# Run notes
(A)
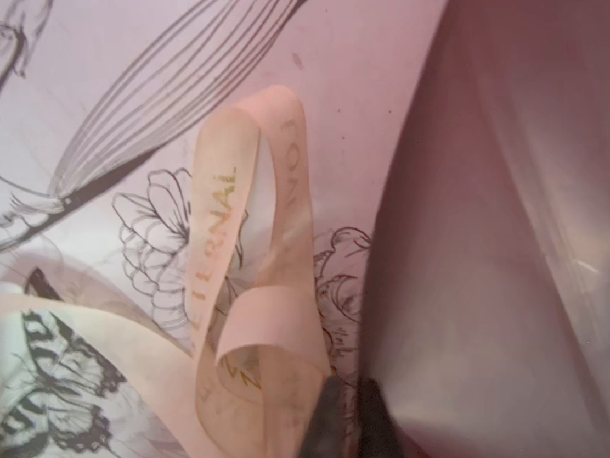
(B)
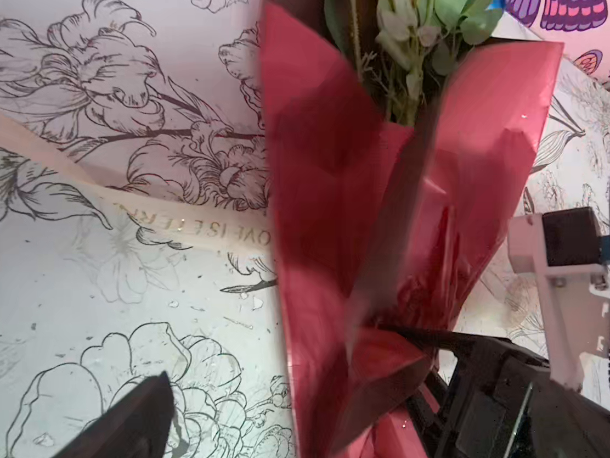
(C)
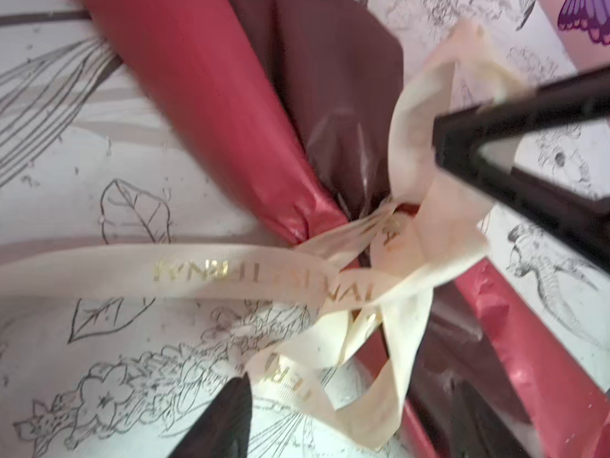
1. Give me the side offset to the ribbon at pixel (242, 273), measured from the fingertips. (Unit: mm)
Left 53 mm
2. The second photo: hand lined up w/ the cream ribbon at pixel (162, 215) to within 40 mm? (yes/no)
No
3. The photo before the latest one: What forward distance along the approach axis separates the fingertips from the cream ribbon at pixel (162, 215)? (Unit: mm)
122 mm
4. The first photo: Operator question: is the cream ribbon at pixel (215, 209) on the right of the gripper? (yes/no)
No
